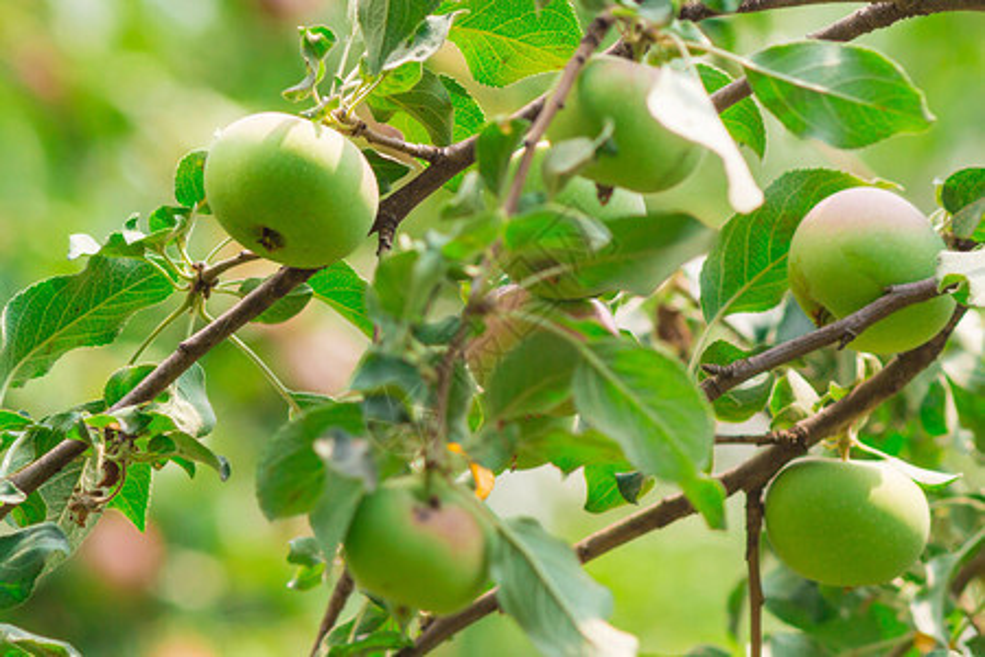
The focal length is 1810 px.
<question>Judging by the image, how wide do you think the unripe apple at (x=290, y=189) is? Tell me briefly.</question>
<answer>Probably around 57 mm.</answer>
<question>how long the green leaf at (x=651, y=417) in real life
Tell me briefly.</question>
<answer>It's 60 mm long.</answer>
<question>how big is the apple stem at (x=259, y=366) lengthwise
Tell me briefly.</question>
<answer>About 53 mm, I think.</answer>
<question>Determine the distance from the unripe apple at (x=290, y=189) to the green leaf at (x=651, y=417). Tell me briefly.</question>
<answer>Close to 157 mm.</answer>
